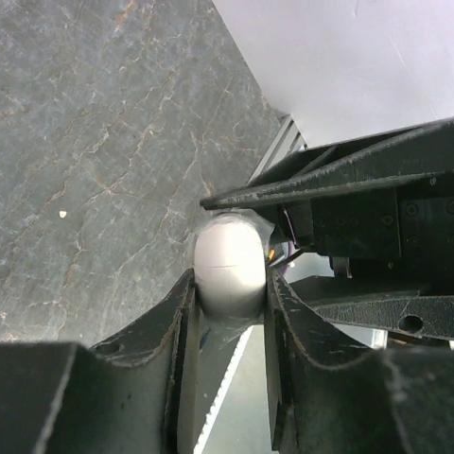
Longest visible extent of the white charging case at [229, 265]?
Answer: Roughly 38 mm.
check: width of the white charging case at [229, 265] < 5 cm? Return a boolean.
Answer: True
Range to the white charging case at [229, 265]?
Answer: Roughly 118 mm.
